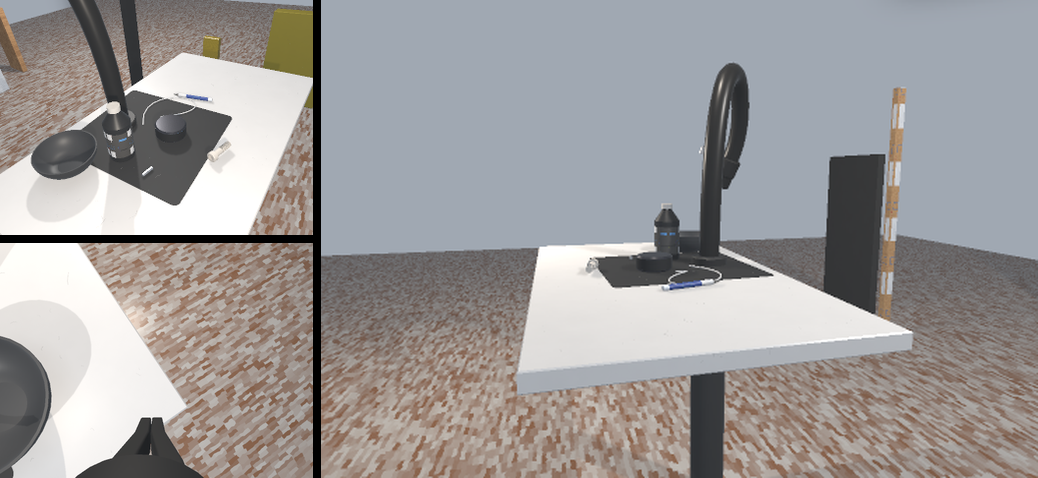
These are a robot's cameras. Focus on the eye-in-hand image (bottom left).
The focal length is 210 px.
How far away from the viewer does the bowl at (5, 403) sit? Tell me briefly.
In this image, the depth of the bowl at (5, 403) is roughly 26.2cm.
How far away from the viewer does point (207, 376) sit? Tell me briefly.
In this image, the depth of point (207, 376) is roughly 94.3cm.
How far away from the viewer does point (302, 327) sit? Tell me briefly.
In this image, the depth of point (302, 327) is roughly 102.8cm.
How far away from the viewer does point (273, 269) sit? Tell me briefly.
In this image, the depth of point (273, 269) is roughly 110.7cm.
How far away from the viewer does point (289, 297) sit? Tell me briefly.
In this image, the depth of point (289, 297) is roughly 106.9cm.
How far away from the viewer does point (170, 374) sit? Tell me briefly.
In this image, the depth of point (170, 374) is roughly 93.7cm.
